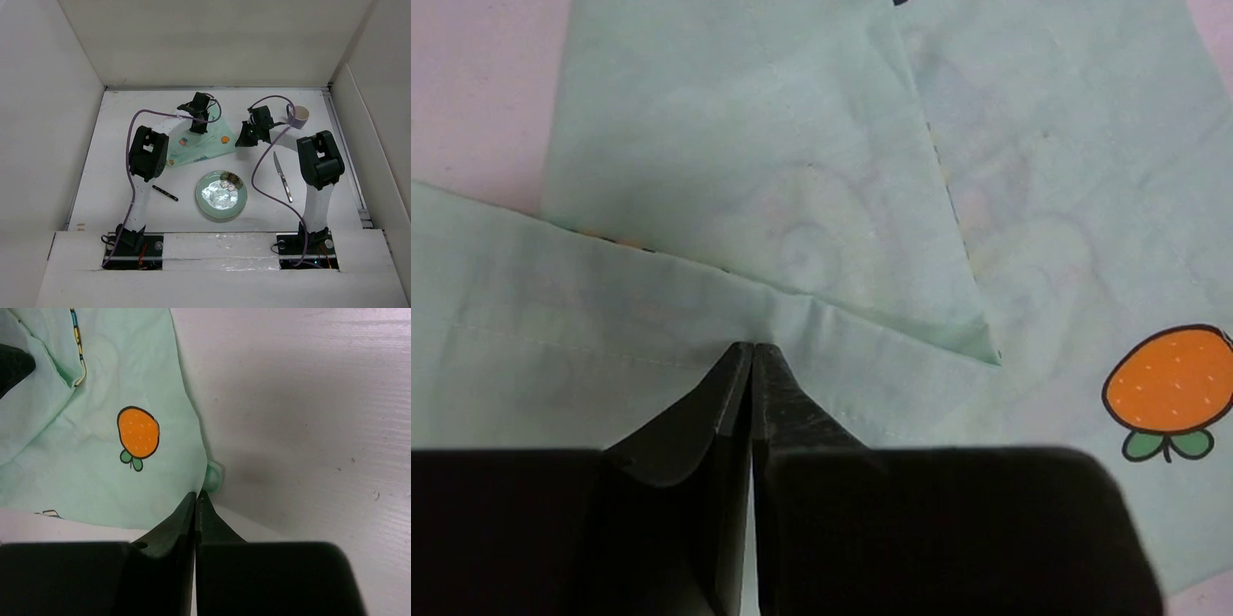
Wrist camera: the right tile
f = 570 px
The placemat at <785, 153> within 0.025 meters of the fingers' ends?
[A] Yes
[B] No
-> [B]
